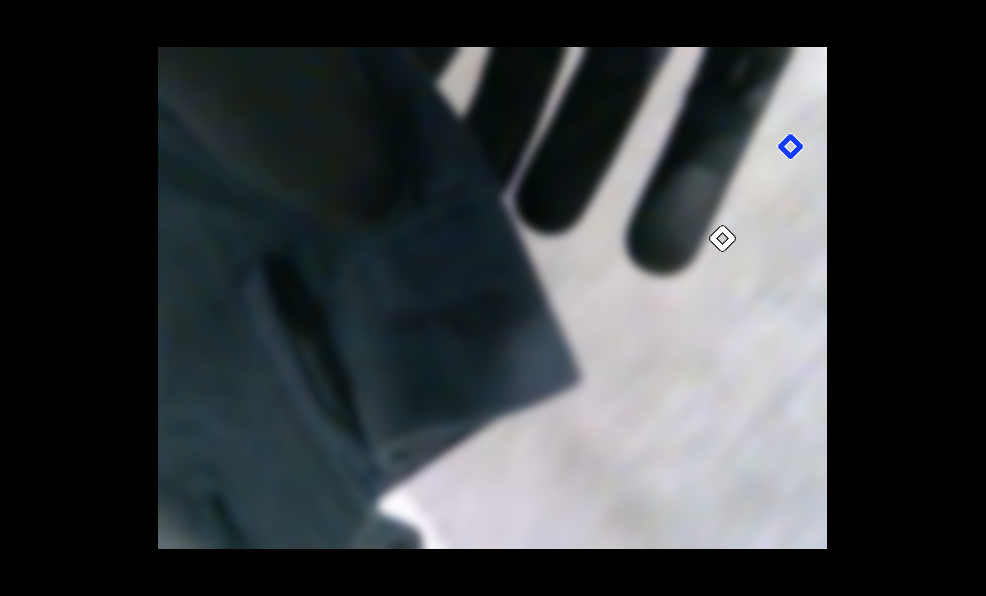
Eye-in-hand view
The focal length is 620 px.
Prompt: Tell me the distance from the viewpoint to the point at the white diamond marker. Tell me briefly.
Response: Around 54.6 cm.

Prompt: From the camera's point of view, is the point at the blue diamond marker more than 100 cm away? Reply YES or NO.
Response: NO

